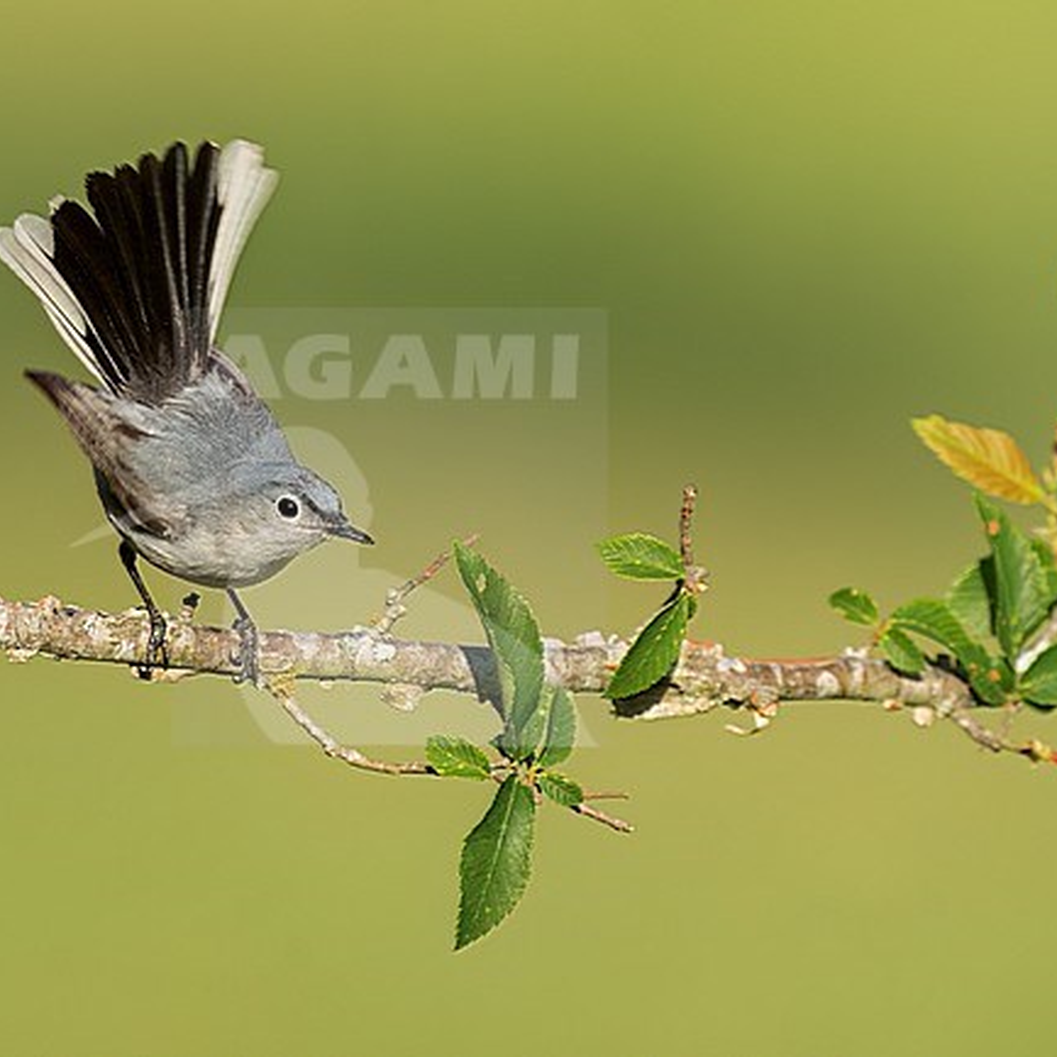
How far away does the bird @ (174, 374) sit from the point where this was shot?
A) 48.9 cm
B) 26.5 cm
C) 14.3 cm
Answer: A)
Which is nearer to us in this shot, the point at (108, 252) or the green leaf @ (506, 645)?
A) the green leaf @ (506, 645)
B) the point at (108, 252)
Answer: A)
Which is closer to the camera if you compare the twig @ (333, 740) and the point at (216, 228)?
A) the twig @ (333, 740)
B) the point at (216, 228)
Answer: A)
How far back from the lens is the red-tinged leaf @ (982, 457)?
A) 154.8 cm
B) 37.0 cm
C) 75.7 cm
Answer: B)
Let me know the depth of the point at (455, 677).
A) 9.9 cm
B) 15.7 cm
C) 39.2 cm
D) 24.8 cm
Answer: C)
Determine whether the point at (1016, 604) is located at a distance greater than 17 cm from the camera.
A) No
B) Yes
Answer: B)
